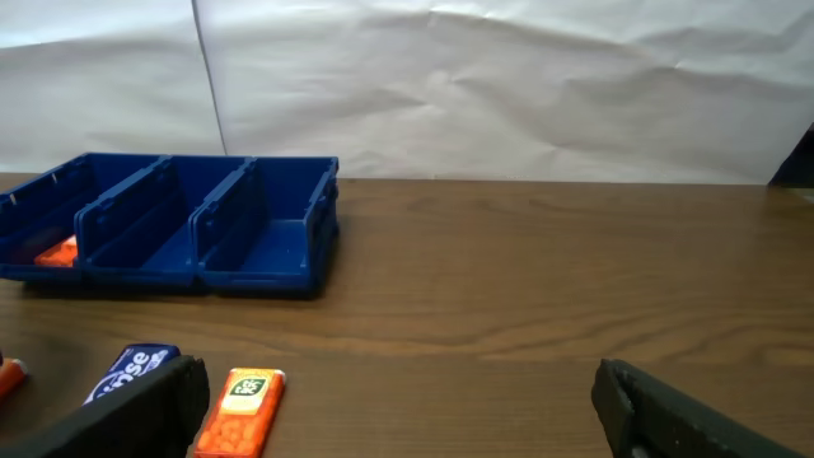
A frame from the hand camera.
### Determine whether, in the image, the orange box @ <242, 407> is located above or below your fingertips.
below

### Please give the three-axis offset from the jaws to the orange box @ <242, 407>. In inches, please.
left by 4.2, down by 5.9, forward by 4.1

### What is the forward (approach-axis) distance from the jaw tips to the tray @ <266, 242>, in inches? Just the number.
12.8

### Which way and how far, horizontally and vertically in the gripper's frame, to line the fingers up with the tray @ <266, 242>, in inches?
left by 6.3, down by 6.1

